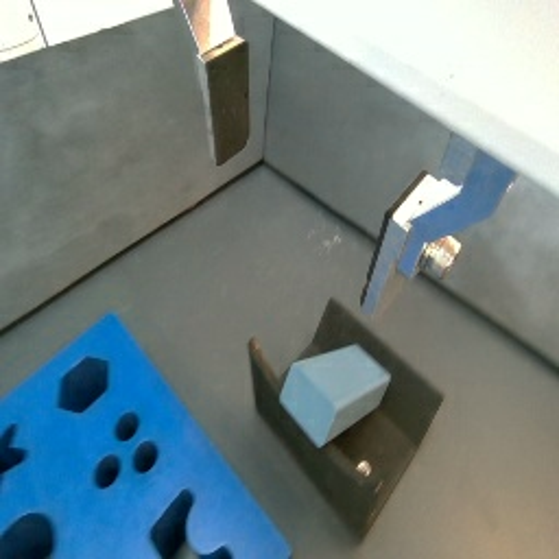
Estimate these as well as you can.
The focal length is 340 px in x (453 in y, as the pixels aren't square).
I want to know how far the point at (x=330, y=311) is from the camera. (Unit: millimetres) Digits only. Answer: 336
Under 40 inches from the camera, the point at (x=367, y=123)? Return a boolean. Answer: true
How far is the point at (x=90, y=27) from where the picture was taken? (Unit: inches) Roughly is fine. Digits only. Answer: 31
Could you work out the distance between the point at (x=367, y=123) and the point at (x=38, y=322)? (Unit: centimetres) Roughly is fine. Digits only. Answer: 45
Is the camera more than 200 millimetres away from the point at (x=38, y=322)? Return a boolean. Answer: true
